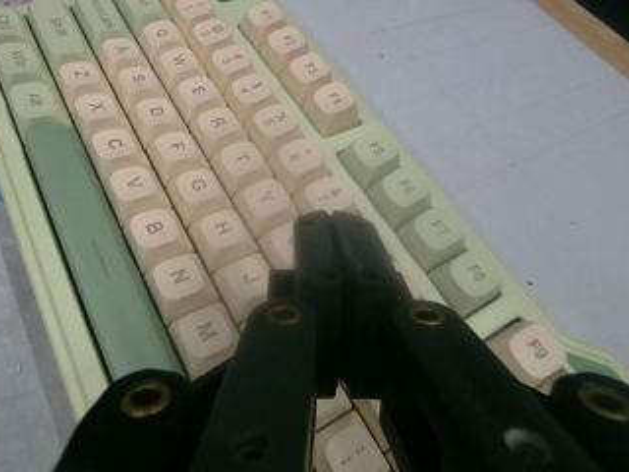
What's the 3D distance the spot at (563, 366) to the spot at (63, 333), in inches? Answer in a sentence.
The actual distance between the spot at (563, 366) and the spot at (63, 333) is close to 5.8in.
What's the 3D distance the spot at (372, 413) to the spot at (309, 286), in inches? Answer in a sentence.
The actual distance between the spot at (372, 413) and the spot at (309, 286) is close to 2.1in.
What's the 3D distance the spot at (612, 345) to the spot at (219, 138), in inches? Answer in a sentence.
The actual distance between the spot at (612, 345) and the spot at (219, 138) is close to 7.3in.
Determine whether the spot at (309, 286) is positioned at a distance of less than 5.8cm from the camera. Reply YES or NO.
NO
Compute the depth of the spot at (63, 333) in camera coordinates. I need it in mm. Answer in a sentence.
The spot at (63, 333) lies at roughly 119mm from the camera.
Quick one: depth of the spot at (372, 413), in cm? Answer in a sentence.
From the lens, the spot at (372, 413) is about 11.4cm away.
